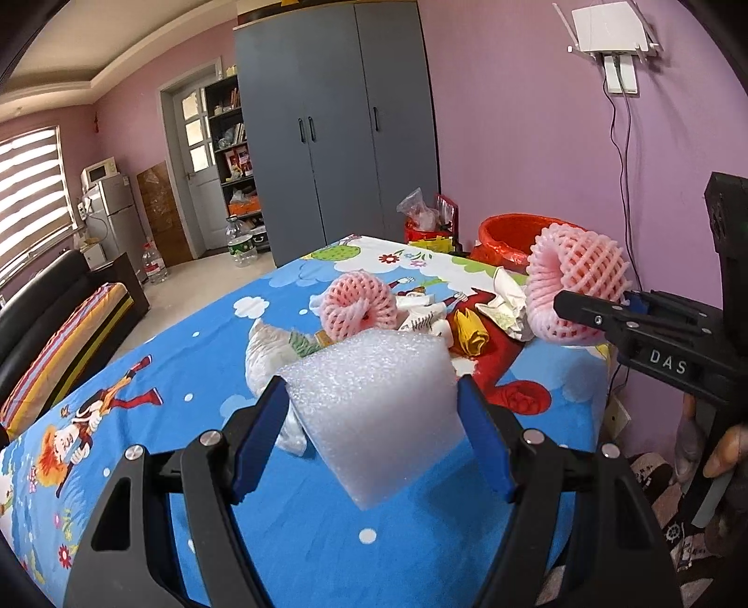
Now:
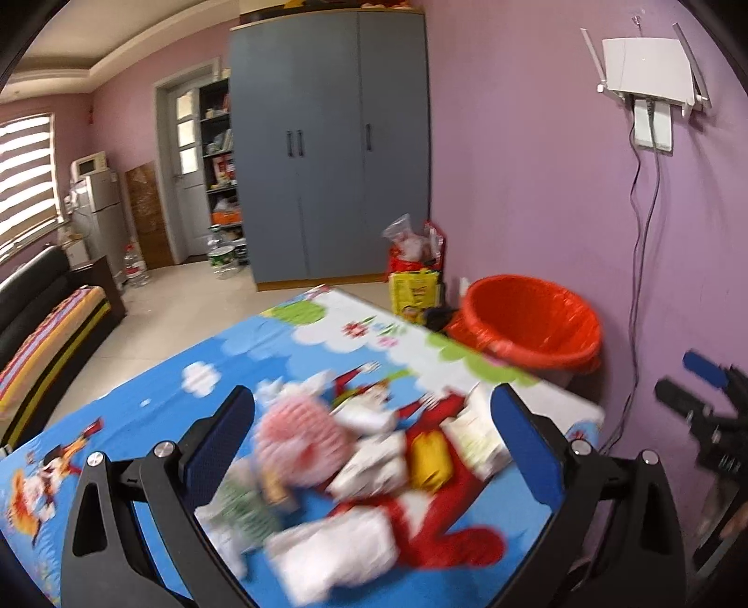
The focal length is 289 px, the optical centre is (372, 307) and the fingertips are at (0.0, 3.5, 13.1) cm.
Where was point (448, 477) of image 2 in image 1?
[487, 338]
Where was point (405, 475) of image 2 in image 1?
[451, 338]
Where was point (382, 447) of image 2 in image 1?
[429, 309]
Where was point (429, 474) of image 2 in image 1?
[472, 332]
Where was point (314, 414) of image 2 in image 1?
[371, 282]
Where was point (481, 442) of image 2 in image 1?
[511, 314]
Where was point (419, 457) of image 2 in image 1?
[461, 324]
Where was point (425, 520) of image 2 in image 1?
[473, 378]
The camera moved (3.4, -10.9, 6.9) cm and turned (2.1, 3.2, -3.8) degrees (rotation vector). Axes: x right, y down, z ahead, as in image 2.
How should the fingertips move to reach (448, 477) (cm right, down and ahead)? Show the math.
In image 1: (487, 338)
Lens distortion: too large to triangulate
Estimated depth ≈ 23.0 cm
Right of the camera ≈ 7.1 cm
Down from the camera ≈ 16.0 cm
From the fingertips = (right, down, depth) - fingertips = (7.1, 16.0, 23.0) - (0.0, 3.5, 13.1) = (7.1, 12.5, 9.9) cm
Between the fingers? no
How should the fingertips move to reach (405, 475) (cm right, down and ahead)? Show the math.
In image 1: (451, 338)
Lens distortion: too large to triangulate
Estimated depth ≈ 22.6 cm
Right of the camera ≈ 2.9 cm
Down from the camera ≈ 15.1 cm
From the fingertips = (right, down, depth) - fingertips = (2.9, 15.1, 22.6) - (0.0, 3.5, 13.1) = (2.9, 11.6, 9.5) cm
Between the fingers? no
